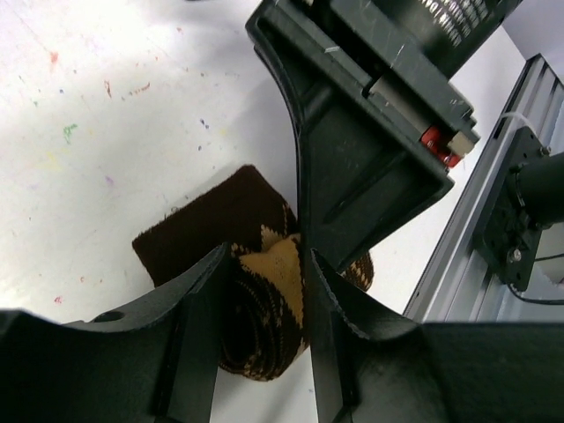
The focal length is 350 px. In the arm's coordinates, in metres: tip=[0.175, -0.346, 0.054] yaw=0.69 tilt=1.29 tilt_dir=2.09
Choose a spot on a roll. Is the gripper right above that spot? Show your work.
Roll: pixel (265, 300)
Where the gripper would land: (259, 257)
Error right in the image ≈ 0.002 m
Error up in the image ≈ -0.020 m
Image right, in the arm's axes = (cos(yaw), sin(yaw)) = (cos(0.69), sin(0.69)) = (0.771, 0.637)
Image up, in the arm's axes = (-sin(yaw), cos(yaw)) = (-0.637, 0.771)
Move = error right × image right + error up × image up = 0.002 × (0.771, 0.637) + (-0.020) × (-0.637, 0.771) = (0.014, -0.014) m
Goal = tip + move = (0.175, -0.346) + (0.014, -0.014) = (0.189, -0.360) m
Length of the move = √(0.014² + (-0.014)²) = 0.01980 m
Lined up (within 0.02 m)? 0.01980 < 0.02, so yes
